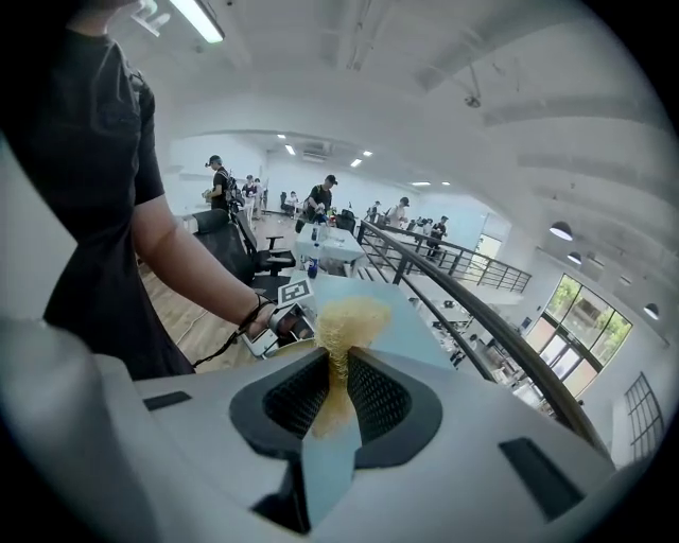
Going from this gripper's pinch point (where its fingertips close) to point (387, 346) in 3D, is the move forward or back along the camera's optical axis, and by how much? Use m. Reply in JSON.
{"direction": "forward", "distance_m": 0.561}

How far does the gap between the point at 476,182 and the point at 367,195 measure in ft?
14.007

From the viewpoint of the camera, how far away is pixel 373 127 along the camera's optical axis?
6.652 ft

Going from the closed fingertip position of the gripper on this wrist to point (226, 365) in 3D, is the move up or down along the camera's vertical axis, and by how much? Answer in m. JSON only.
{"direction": "down", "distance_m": 0.733}

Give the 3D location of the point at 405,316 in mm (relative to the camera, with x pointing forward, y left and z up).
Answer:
(896, -410, -278)

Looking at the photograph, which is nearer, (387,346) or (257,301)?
(257,301)

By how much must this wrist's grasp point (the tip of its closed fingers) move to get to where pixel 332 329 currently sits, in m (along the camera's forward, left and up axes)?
(-0.003, -0.004, 0.013)

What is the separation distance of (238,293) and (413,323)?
34.82 inches

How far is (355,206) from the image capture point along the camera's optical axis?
630.1 centimetres

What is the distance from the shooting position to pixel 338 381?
103 mm

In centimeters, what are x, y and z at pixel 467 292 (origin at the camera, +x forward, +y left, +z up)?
(72.4, -70.5, -11.8)

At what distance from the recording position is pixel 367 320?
0.105 metres

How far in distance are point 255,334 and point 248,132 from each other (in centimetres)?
318.0

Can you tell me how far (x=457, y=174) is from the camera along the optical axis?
8.021 feet

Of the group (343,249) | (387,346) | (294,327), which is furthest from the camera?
(343,249)

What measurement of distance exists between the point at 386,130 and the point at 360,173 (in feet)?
14.214

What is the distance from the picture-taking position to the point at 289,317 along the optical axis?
0.246 meters

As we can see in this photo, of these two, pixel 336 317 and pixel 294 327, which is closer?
pixel 336 317

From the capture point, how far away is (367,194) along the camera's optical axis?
619.7 centimetres

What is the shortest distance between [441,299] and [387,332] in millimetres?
3701

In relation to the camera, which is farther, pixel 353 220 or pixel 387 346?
pixel 353 220

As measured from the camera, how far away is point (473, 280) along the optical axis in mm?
3881

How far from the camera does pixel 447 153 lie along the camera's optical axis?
2242 mm

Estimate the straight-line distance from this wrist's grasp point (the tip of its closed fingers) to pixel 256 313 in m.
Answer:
0.221

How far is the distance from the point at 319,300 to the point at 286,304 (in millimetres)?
631

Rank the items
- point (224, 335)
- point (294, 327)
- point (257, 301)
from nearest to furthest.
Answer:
point (294, 327), point (257, 301), point (224, 335)

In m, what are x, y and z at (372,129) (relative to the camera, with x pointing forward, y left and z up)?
(2.045, -0.568, 2.268)
